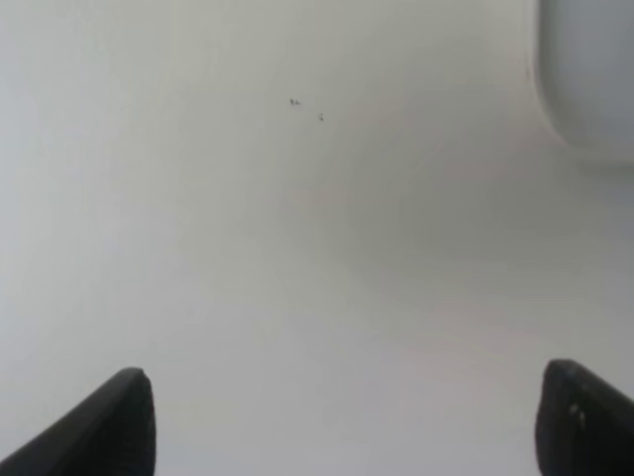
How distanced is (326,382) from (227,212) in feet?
0.222

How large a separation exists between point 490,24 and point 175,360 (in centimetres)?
14.9

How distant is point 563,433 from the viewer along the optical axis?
0.321 ft

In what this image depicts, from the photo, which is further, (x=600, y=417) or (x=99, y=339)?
(x=99, y=339)

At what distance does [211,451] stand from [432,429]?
78mm

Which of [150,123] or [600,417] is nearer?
[600,417]

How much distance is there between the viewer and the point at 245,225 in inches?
7.76

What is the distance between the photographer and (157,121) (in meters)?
0.191

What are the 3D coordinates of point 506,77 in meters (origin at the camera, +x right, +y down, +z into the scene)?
(0.058, -0.048, 0.185)

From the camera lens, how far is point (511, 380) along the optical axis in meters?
0.200

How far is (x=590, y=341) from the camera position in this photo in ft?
0.650

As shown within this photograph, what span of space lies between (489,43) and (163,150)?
0.348ft

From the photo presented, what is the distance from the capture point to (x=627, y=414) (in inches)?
3.36

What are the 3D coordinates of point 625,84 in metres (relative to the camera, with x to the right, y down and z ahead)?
(0.089, -0.043, 0.174)

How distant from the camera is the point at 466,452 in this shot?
206 millimetres

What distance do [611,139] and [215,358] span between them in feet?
0.475

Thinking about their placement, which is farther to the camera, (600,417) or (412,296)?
(412,296)

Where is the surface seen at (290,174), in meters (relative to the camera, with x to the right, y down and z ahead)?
(-0.008, -0.020, 0.193)

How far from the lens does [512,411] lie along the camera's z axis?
202mm

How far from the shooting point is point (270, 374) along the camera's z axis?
0.688 ft

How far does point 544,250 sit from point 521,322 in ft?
0.081
